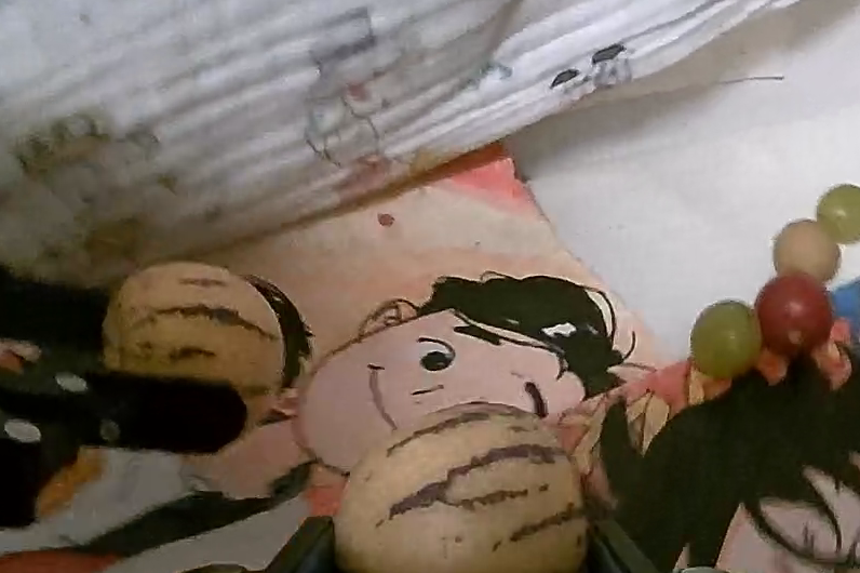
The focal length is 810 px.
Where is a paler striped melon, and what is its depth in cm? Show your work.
Pixel: (462, 519)
Endpoints: (336, 539), (587, 539)
Span in pixels = 587 - 336 = 251 px
Physical span ≈ 4.0 cm
Depth = focal length × physical span / span in pixels = 810 × 4.0 / 251 = 12.9 cm
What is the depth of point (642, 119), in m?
0.37
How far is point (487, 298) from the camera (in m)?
0.31
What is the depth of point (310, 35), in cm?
25.5
